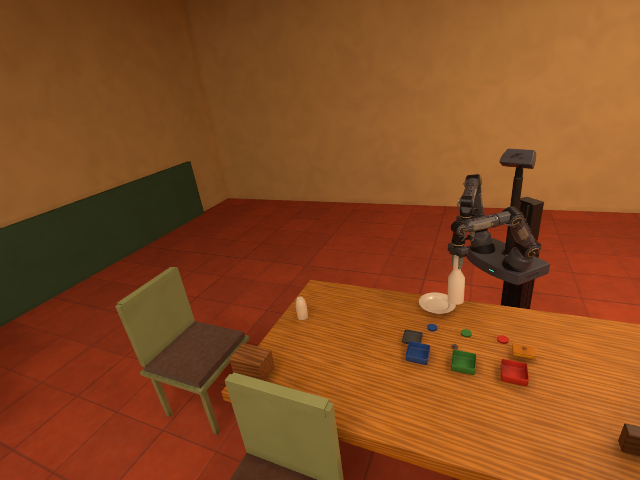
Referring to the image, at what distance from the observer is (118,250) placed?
5.208 m

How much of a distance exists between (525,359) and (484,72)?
14.154 feet

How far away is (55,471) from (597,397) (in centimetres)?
315.6

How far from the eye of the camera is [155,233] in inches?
227.78

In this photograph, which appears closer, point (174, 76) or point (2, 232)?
point (2, 232)

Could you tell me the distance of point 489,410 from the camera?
1519 millimetres

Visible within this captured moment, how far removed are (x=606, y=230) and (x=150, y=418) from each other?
17.606ft

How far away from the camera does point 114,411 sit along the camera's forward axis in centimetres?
271.8

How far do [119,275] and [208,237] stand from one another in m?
1.375

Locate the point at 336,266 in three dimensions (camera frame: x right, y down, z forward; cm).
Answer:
(20.3, 32.7, 436.1)

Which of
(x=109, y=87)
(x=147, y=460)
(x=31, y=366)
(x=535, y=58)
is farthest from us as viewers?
(x=109, y=87)

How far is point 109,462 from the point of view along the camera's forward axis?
2.341 m

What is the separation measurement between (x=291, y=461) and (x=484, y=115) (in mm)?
4991

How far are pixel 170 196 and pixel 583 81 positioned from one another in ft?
20.208

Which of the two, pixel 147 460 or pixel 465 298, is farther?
pixel 465 298

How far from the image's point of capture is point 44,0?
4170mm

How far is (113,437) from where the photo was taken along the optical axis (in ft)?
8.237

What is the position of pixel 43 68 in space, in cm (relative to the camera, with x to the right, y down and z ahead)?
(-329.6, -204.4, 421.5)

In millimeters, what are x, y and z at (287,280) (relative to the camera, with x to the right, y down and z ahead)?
(-385, 480, 4189)

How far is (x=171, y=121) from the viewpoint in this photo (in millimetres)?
5992

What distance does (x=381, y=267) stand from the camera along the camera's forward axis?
166.13 inches

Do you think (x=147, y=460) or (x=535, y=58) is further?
(x=535, y=58)

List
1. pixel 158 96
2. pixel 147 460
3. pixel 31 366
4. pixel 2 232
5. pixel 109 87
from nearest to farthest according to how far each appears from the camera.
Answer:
pixel 147 460 < pixel 31 366 < pixel 2 232 < pixel 109 87 < pixel 158 96
